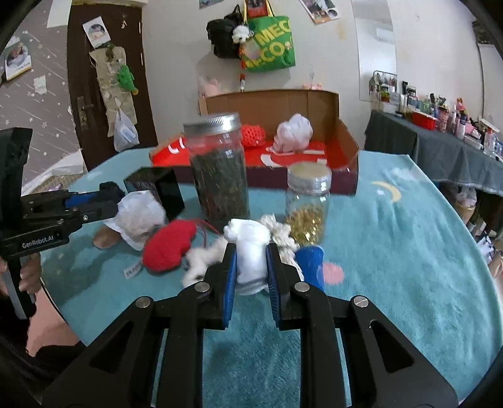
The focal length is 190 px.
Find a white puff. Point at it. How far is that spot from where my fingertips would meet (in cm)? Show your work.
Where the fingertips would meet: pixel (251, 253), depth ≈ 12.9 cm
White puff: pixel (294, 130), depth ≈ 39.6 cm
Ahead = object depth - fingertip depth = 39.6 - 12.9 = 26.7 cm
Right of the fingertips ≈ 9.5 cm
Down from the fingertips ≈ -18.8 cm
Total distance = √(ahead² + right² + down²) = √(26.7² + 9.5² + (-18.8)²) = 34.0 cm
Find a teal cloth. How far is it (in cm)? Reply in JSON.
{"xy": [408, 267], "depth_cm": 14.0}
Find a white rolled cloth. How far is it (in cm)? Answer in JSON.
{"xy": [251, 260], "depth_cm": 11.1}
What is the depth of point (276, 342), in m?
0.11
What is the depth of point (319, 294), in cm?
7.0
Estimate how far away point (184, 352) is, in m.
0.04
